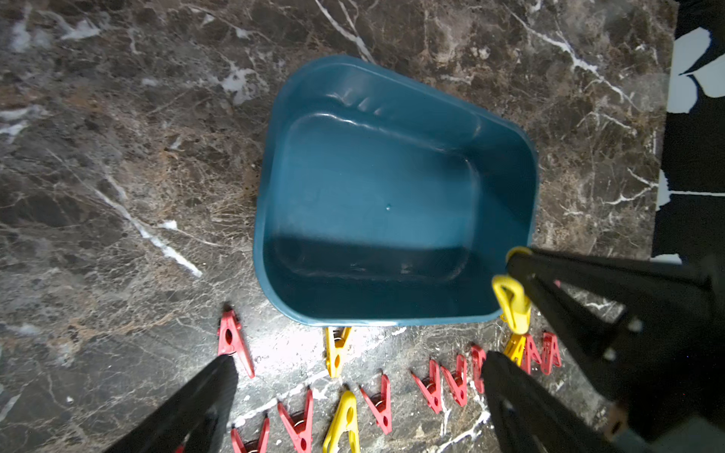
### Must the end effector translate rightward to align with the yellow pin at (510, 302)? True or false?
true

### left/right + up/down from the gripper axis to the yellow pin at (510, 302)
10.7 cm to the right, 4.0 cm down.

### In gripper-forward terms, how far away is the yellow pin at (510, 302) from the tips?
Approximately 7.1 cm.

